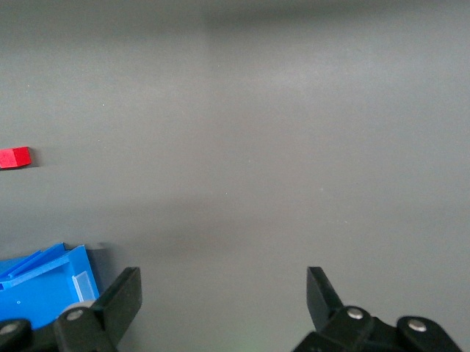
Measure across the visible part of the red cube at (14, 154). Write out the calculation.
Real size ≈ 3.6 cm
Edge pixels: (13, 148), (16, 166)
Apparent size = √((16 − 13)² + (166 − 148)²) = 18 px
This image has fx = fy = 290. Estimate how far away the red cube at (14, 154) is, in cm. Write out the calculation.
Distance = focal length × real size ÷ apparent size = 290 × 3.6 ÷ 18 = 58.0 cm
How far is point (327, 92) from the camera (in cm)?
52.6
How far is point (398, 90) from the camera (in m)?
0.521
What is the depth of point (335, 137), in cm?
54.4
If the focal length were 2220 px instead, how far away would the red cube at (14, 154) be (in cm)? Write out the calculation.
Distance = focal length × real size ÷ apparent size = 2220 × 3.6 ÷ 18 = 444.0 cm
